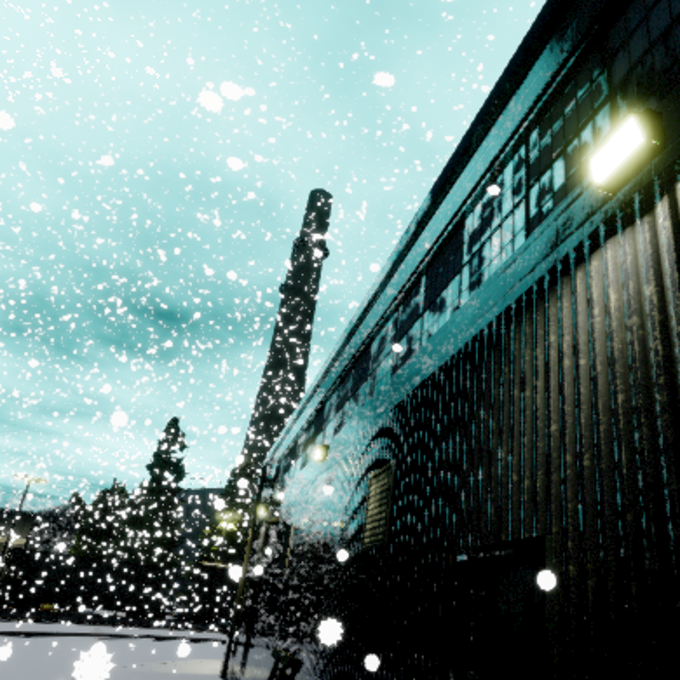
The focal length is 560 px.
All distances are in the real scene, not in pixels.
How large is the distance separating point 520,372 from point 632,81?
7.44ft

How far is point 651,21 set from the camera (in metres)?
3.83

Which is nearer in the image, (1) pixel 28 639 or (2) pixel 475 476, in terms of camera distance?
(2) pixel 475 476

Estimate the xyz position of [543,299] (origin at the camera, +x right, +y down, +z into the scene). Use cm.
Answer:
(157, -31, 414)

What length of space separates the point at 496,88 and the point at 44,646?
31.2 meters

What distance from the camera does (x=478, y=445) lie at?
4.64 m

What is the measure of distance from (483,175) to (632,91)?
2315mm

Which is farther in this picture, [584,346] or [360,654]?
[360,654]

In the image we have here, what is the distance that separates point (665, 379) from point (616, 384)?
377 mm

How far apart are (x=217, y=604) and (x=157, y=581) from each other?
5.33 m

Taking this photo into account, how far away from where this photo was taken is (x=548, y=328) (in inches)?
156

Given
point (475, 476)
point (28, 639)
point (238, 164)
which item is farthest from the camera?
point (28, 639)

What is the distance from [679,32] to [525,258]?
1840mm

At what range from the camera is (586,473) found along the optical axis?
3146mm

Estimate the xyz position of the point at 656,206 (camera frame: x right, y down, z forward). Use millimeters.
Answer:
(1847, -775, 3090)

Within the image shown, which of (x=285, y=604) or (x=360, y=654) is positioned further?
(x=285, y=604)

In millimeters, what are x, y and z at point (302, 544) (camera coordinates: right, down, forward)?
(-724, 4262, 11596)

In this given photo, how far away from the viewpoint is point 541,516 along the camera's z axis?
11.5 ft

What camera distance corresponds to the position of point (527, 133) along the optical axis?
17.9 ft

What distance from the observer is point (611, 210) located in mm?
3530

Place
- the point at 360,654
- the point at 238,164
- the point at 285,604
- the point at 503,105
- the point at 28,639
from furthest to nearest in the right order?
the point at 28,639 → the point at 285,604 → the point at 360,654 → the point at 503,105 → the point at 238,164

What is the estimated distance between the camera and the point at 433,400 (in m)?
5.98

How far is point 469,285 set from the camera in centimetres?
611
